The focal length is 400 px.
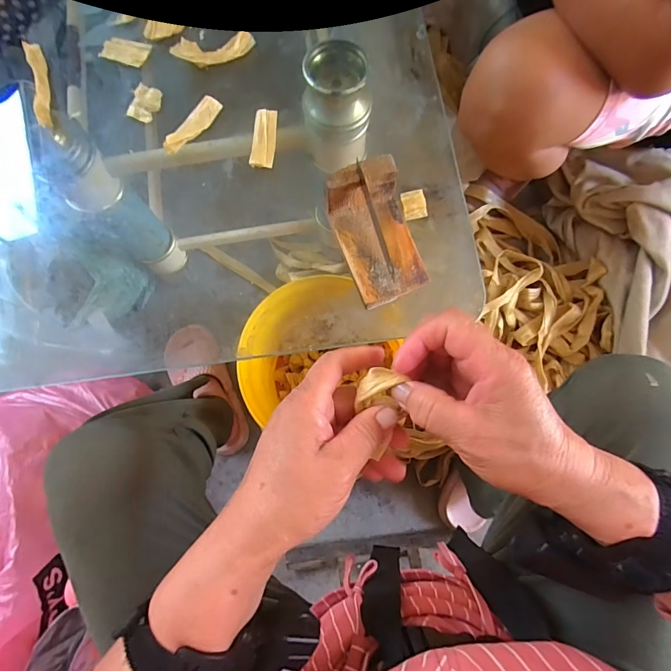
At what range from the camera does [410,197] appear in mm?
381

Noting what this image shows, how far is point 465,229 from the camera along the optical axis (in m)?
0.380

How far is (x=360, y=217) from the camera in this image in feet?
1.192

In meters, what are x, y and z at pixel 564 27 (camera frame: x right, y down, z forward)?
(0.247, -0.333, 0.435)

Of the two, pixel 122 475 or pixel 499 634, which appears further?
pixel 122 475

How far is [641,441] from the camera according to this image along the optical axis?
305 millimetres

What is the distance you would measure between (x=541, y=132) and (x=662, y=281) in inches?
15.49

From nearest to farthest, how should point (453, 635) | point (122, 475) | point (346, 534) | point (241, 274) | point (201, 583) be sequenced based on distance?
1. point (201, 583)
2. point (453, 635)
3. point (122, 475)
4. point (346, 534)
5. point (241, 274)

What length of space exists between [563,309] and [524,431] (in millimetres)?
633

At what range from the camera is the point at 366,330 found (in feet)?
1.174

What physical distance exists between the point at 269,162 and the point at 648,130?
53.4 centimetres

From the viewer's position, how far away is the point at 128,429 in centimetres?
37.4

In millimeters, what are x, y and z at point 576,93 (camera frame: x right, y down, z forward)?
(268, -269, 449)

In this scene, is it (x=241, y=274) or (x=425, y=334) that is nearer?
(x=425, y=334)

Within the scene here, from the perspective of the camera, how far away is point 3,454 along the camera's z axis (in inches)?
22.12

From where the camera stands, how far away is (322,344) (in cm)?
36.0

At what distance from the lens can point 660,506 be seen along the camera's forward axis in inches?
8.19

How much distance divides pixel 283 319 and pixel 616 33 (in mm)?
508

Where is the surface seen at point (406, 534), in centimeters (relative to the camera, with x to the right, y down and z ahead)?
(13.0, 36.4, 73.7)

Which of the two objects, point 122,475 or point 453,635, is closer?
point 453,635

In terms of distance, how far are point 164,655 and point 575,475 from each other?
231 millimetres

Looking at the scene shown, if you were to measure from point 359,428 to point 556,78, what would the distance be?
0.446m

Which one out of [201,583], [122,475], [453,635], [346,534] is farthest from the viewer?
[346,534]
